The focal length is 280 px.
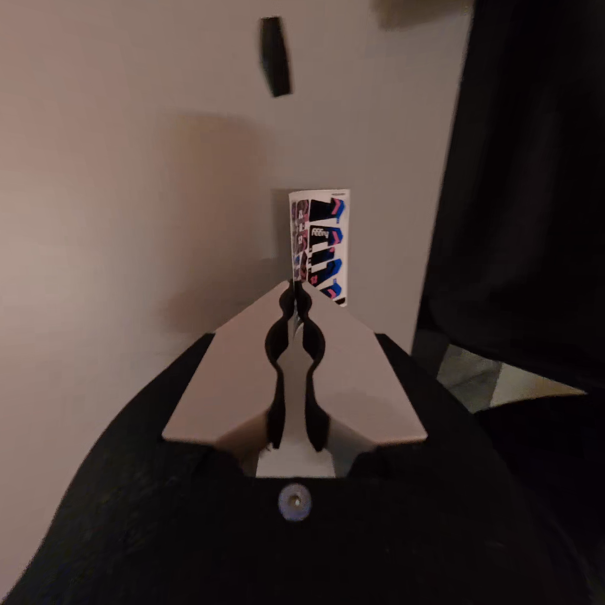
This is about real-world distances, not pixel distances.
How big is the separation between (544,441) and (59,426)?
0.334 metres

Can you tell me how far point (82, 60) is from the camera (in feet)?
0.345

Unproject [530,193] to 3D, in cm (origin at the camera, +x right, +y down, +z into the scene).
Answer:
(17.4, -8.2, 21.9)

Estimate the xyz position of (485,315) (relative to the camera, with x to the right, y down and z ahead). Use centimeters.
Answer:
(17.9, 1.4, 27.5)

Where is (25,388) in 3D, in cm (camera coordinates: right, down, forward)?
(-12.4, 3.9, 11.9)

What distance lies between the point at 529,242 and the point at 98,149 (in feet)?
0.954

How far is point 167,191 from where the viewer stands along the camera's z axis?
0.130 m

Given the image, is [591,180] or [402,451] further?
[591,180]

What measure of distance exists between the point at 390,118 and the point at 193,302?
17.0 centimetres

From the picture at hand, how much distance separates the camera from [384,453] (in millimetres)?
61

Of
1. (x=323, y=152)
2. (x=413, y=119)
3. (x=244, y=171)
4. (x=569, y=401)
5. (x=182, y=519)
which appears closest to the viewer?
(x=182, y=519)

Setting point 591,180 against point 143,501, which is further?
point 591,180

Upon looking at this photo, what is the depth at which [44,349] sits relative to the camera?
120mm

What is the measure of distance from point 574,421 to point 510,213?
179 mm

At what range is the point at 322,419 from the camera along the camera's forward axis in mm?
69

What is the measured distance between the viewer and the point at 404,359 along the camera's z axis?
0.087 m

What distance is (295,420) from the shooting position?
0.213m

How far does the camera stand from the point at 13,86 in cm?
9.8

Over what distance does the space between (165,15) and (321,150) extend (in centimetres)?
8.7

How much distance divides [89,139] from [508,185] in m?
0.270

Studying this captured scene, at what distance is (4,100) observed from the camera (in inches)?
3.83

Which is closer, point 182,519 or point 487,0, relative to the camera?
point 182,519

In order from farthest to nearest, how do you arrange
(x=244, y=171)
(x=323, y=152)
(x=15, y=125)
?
(x=323, y=152), (x=244, y=171), (x=15, y=125)
